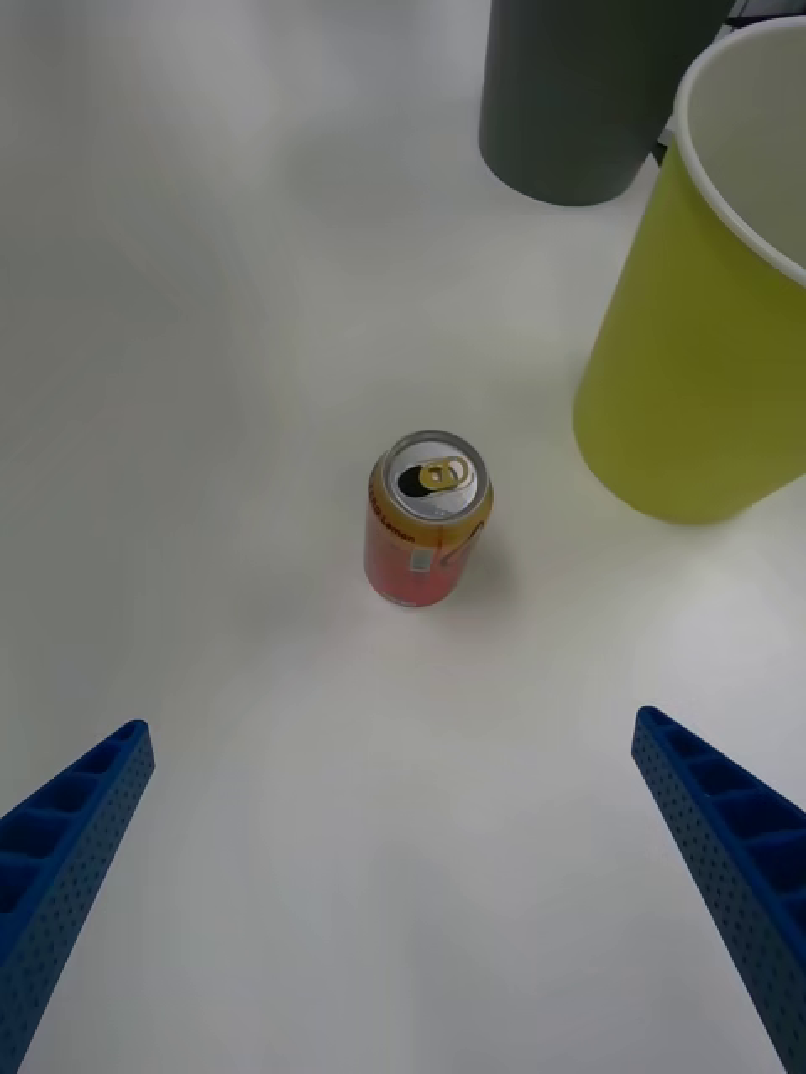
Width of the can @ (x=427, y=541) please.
About 6.2 centimetres.
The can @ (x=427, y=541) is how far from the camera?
About 33.4 centimetres.
